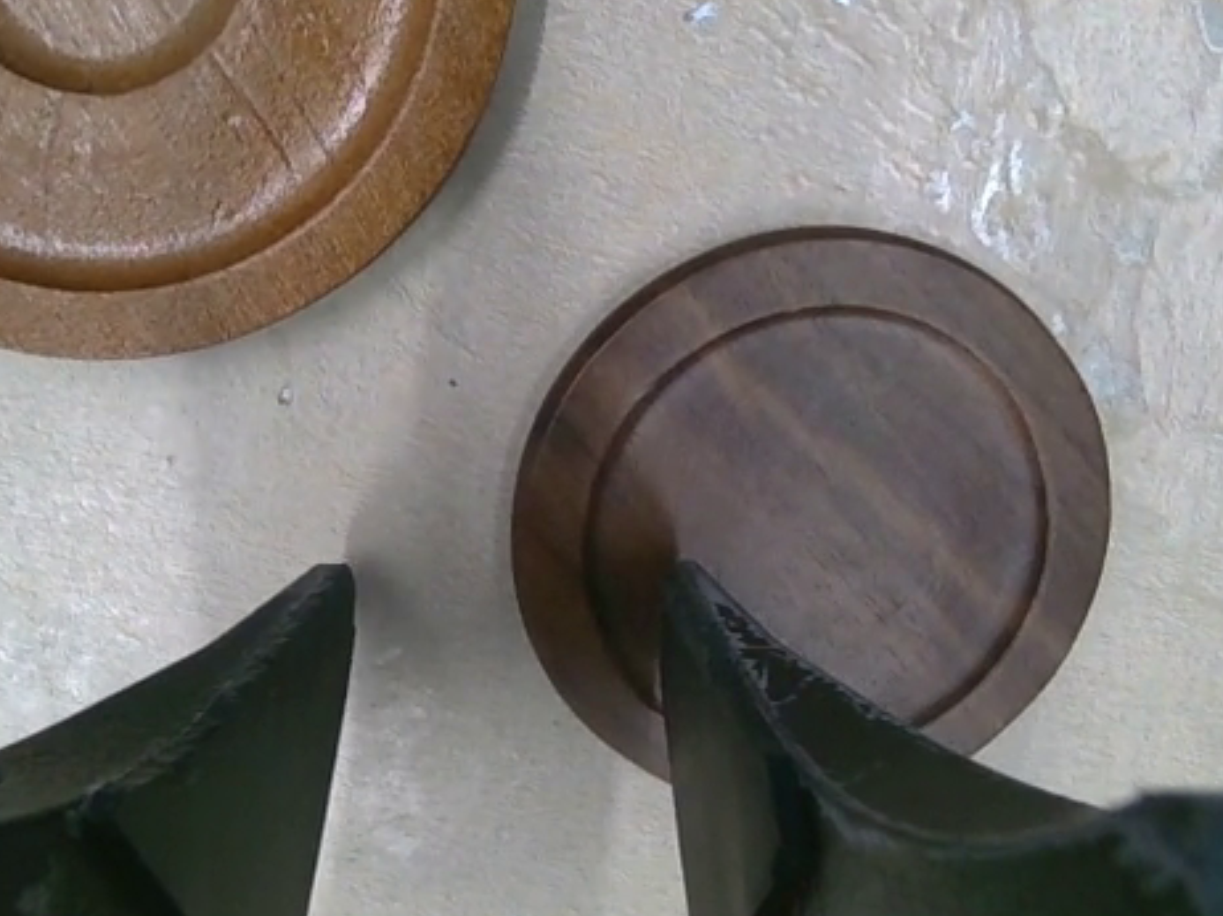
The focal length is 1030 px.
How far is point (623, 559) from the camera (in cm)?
15.2
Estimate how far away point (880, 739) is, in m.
0.083
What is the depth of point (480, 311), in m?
0.148
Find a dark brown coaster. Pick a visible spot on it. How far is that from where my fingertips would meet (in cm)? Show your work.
Where the fingertips would meet: pixel (504, 587), depth ~ 14.8 cm
Dark brown coaster: pixel (827, 416), depth ~ 14.9 cm
Forward = object depth - fingertip depth = 14.9 - 14.8 = 0.1 cm
Right of the fingertips ~ 4.7 cm
Down from the fingertips ~ -2.4 cm
Total distance = sqrt(forward**2 + right**2 + down**2) = sqrt(0.1**2 + 4.7**2 + (-2.4)**2) = 5.3 cm
